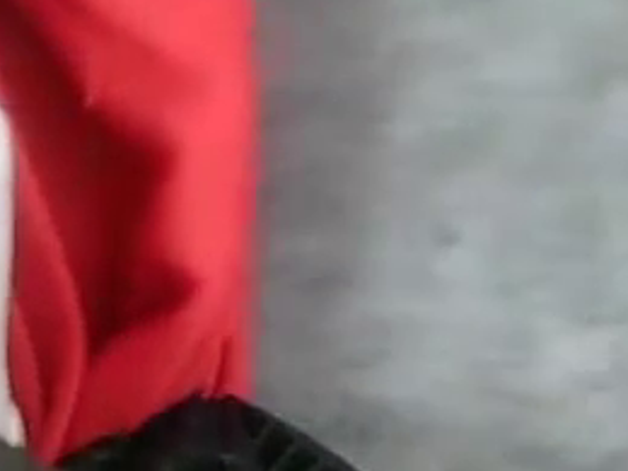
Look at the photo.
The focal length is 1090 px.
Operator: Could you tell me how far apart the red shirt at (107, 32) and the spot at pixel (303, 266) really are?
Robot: 3.0 cm
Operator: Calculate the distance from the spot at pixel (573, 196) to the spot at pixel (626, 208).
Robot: 0.5 cm
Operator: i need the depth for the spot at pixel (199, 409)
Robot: 11.3 cm
